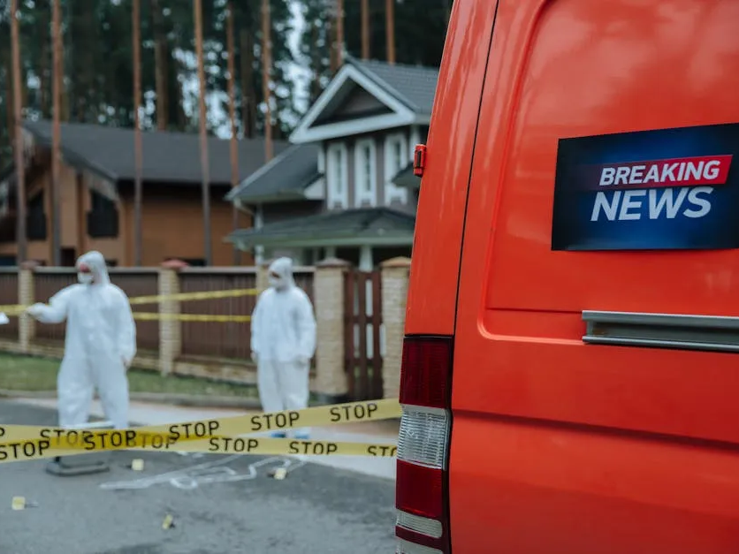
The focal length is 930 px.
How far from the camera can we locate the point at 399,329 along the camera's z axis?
10678 millimetres

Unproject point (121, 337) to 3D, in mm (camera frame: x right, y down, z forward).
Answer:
(-2329, 573, 8781)

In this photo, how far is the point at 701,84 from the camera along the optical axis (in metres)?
2.17

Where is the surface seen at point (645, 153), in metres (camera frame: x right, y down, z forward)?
(0.67, -0.30, 2.25)

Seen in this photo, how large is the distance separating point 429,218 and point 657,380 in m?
0.82

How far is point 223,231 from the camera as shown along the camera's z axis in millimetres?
32347

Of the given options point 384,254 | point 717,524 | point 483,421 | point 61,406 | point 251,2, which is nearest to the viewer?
point 717,524

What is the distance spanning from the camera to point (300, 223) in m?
22.8

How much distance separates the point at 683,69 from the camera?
2.20m

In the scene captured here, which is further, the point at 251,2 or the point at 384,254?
the point at 251,2

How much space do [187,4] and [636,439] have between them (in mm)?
43733

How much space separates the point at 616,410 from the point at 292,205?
2377cm

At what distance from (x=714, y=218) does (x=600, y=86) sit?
475mm

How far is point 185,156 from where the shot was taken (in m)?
32.8

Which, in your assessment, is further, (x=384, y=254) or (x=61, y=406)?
(x=384, y=254)

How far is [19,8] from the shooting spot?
4367 cm

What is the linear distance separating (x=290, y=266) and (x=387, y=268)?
1875mm

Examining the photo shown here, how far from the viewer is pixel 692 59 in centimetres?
219

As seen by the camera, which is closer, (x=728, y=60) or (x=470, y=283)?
(x=728, y=60)

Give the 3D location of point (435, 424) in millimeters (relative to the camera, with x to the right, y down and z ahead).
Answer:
(184, 413, 2608)

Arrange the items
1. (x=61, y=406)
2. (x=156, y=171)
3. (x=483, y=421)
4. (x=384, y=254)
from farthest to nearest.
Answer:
1. (x=156, y=171)
2. (x=384, y=254)
3. (x=61, y=406)
4. (x=483, y=421)

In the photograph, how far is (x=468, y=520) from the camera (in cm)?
250

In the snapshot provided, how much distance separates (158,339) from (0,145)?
41149 mm
